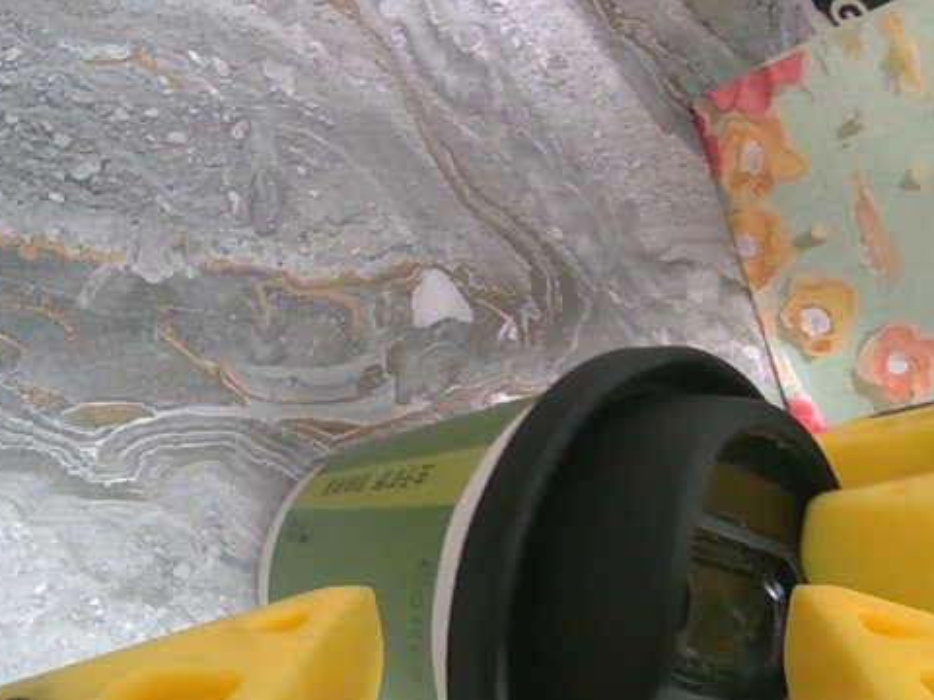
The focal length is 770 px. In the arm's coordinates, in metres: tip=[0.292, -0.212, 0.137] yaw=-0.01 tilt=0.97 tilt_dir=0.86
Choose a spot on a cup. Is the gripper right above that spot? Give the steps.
Cup: pixel (376, 545)
Going straight down, the gripper lands at: (498, 616)
Error right in the image: about 0.003 m
Error up in the image: about 0.009 m
Image right, in the arm's axes = (cos(yaw), sin(yaw)) = (cos(-0.01), sin(-0.01)) = (1.000, -0.010)
Image up, in the arm's axes = (-sin(yaw), cos(yaw)) = (0.010, 1.000)
Move = error right * image right + error up * image up = 0.003 * (1.000, -0.010) + 0.009 * (0.010, 1.000) = (0.003, 0.009) m
New position = tip + move = (0.292, -0.212) + (0.003, 0.009) = (0.295, -0.203) m
Distance to move = sqrt(0.003^2 + 0.009^2) = 0.009 m
Lined up (within 0.02 m)? 0.009 < 0.02, so yes
